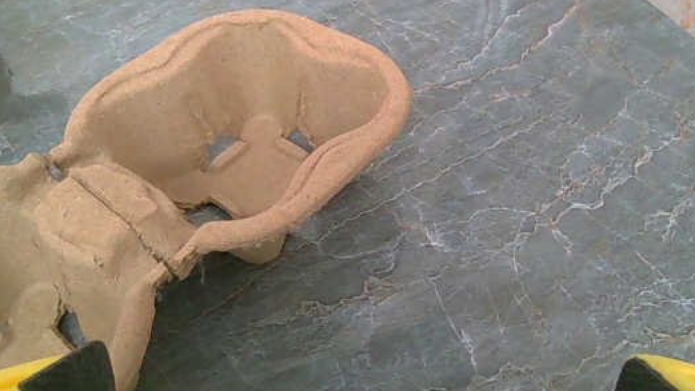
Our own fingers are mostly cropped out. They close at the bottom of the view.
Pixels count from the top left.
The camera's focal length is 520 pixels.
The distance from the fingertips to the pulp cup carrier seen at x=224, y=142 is 15.9 cm.
